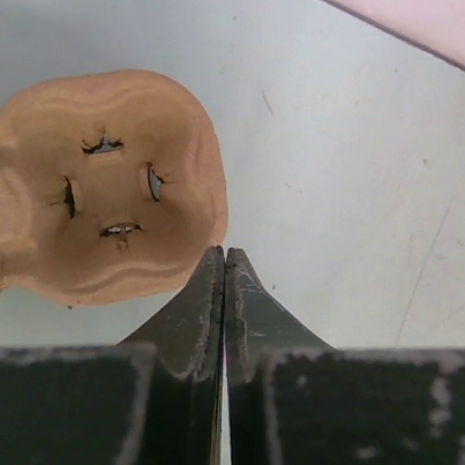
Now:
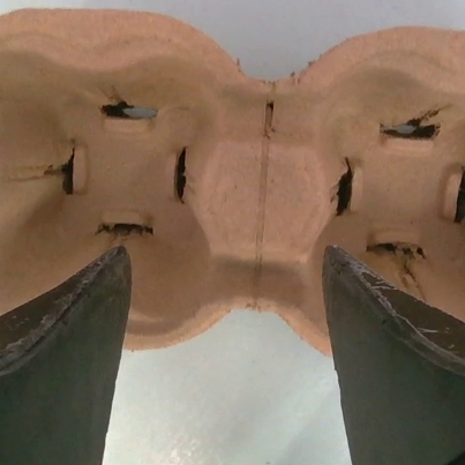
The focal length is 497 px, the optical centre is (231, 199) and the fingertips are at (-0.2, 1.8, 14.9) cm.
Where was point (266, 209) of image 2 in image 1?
out of view
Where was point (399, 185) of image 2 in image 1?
[108, 185]
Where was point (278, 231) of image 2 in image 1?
[1, 226]
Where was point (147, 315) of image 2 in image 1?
out of view
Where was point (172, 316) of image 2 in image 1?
out of view
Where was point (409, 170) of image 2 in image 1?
[111, 173]
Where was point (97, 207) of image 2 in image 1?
out of view
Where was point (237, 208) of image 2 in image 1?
out of view
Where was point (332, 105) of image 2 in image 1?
[27, 139]
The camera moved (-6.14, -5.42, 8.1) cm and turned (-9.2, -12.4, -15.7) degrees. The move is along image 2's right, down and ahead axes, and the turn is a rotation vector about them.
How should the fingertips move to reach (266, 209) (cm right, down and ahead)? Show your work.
In image 1: out of view, so can't triangulate
Estimated depth ≈ 14.9 cm
Right of the camera = (x - centre x) × depth / focal length = (266 - 231) × 14.9 / 497 = 1.0 cm
Down from the camera = (y - centre y) × depth / focal length = (209 - 199) × 14.9 / 497 = 0.3 cm
From the fingertips = (right, down, depth) - fingertips = (1.0, 0.3, 14.9) - (-0.2, 1.8, 14.9) = (1.2, -1.5, 0.0) cm
Between the fingers? maybe
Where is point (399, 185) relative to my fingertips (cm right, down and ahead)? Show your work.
In image 1: (108, 185)
Lens distortion: small
Without the rotation = (108, 185) rotated by (9.2, 12.4, 15.7) degrees = (235, 88)
Disparity in x = 235 - 399 = -164 px
Pixels from centre = 235 - 231 = 4 px
Depth = (focal length × move right - pixels from centre × move ahead) / disparity = (497 × (-6.14) - 4 × 8.1) / (-164) = (-3051.58 - 32.4) / (-164) = -3083.98 / (-164) = 18.8 cm
Right of the camera = (x - centre x) × depth / focal length = (399 - 231) × 18.8 / 497 = 6.4 cm
Down from the camera = (y - centre y) × depth / focal length = (185 - 199) × 18.8 / 497 = -0.5 cm
From the fingertips = (right, down, depth) - fingertips = (6.4, -0.5, 18.8) - (-0.2, 1.8, 14.9) = (6.6, -2.3, 3.9) cm
Between the fingers? no
